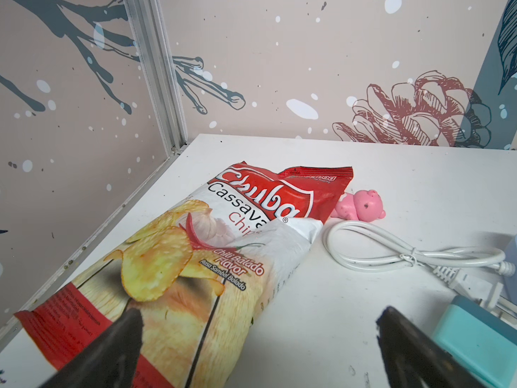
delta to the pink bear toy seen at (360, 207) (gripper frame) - 4.6 inches to the right, 2.3 inches down, 6.6 inches forward
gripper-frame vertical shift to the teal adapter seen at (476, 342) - 2.9 inches down
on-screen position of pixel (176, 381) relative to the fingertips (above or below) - Below
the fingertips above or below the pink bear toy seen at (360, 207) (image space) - Below
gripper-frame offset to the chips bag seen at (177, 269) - 2.3 inches to the left, 1.8 inches down, 2.8 inches forward
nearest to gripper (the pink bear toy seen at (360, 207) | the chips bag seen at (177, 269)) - The chips bag
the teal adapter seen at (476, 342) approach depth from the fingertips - 1.4 inches
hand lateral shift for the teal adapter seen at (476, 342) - 5.8 inches to the right
